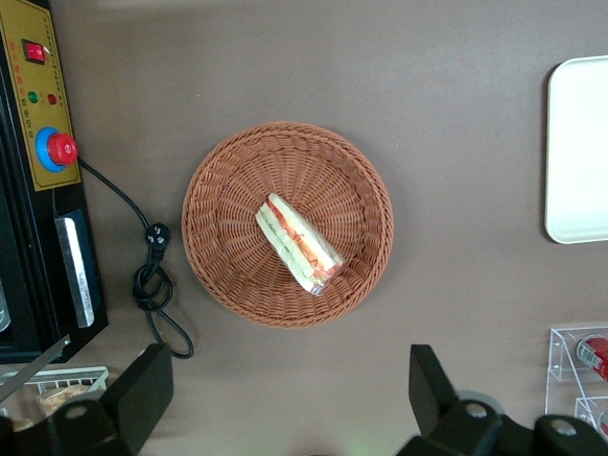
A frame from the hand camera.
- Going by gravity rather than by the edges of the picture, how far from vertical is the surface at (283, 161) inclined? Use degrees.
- approx. 88°
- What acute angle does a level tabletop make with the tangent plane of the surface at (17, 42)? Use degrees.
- approx. 88°
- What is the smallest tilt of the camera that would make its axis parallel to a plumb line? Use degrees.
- approx. 14°
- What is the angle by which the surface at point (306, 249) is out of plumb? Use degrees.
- approx. 44°
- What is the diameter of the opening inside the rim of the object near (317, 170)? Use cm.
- approx. 27 cm
